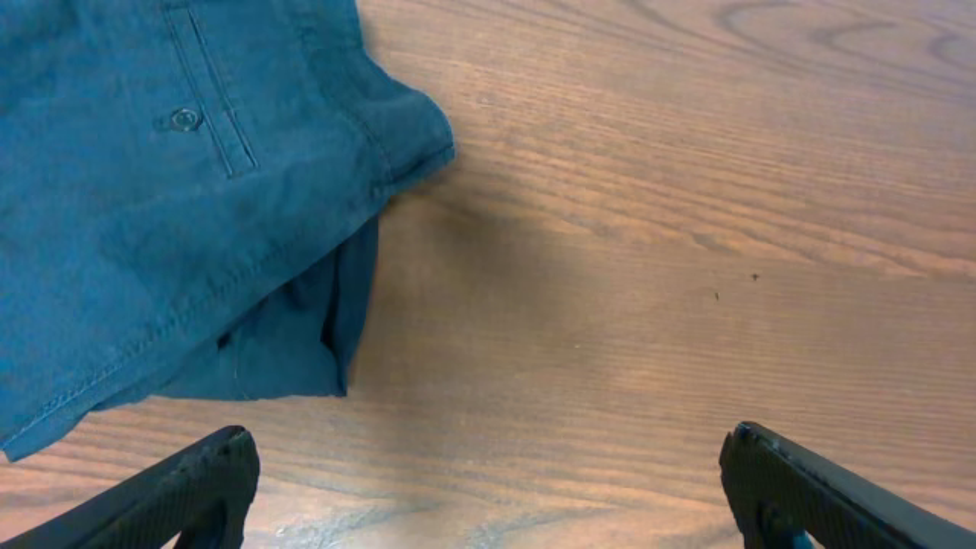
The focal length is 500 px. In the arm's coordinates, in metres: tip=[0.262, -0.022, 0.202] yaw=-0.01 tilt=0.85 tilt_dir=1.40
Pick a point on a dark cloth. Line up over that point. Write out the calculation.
Dark cloth: pixel (215, 139)
Where the gripper would land: (422, 463)
Offset right in the picture ≈ -0.125 m
Offset up in the picture ≈ 0.160 m
Picture right, in the arm's axes = (cos(yaw), sin(yaw)) = (cos(-0.01), sin(-0.01)) = (1.000, -0.010)
Picture up, in the arm's axes = (-sin(yaw), cos(yaw)) = (0.010, 1.000)
Move = offset right * picture right + offset up * picture up = -0.125 * (1.000, -0.010) + 0.160 * (0.010, 1.000) = (-0.123, 0.161) m
Target = tip + move = (0.262, -0.022) + (-0.123, 0.161) = (0.139, 0.139) m
Length of the move = sqrt((-0.123)^2 + 0.161^2) = 0.203 m
Lined up before moving (within 0.02 m)? 0.203 >= 0.02, so no
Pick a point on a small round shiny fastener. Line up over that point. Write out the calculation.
Small round shiny fastener: pixel (185, 119)
Where the gripper would land: (422, 463)
Offset right in the picture ≈ -0.143 m
Offset up in the picture ≈ 0.171 m
Picture right, in the arm's axes = (cos(yaw), sin(yaw)) = (cos(-0.01), sin(-0.01)) = (1.000, -0.010)
Picture up, in the arm's axes = (-sin(yaw), cos(yaw)) = (0.010, 1.000)
Move = offset right * picture right + offset up * picture up = -0.143 * (1.000, -0.010) + 0.171 * (0.010, 1.000) = (-0.141, 0.172) m
Target = tip + move = (0.262, -0.022) + (-0.141, 0.172) = (0.121, 0.150) m
Length of the move = sqrt((-0.141)^2 + 0.172^2) = 0.222 m
Lined up before moving (within 0.02 m)? 0.222 >= 0.02, so no
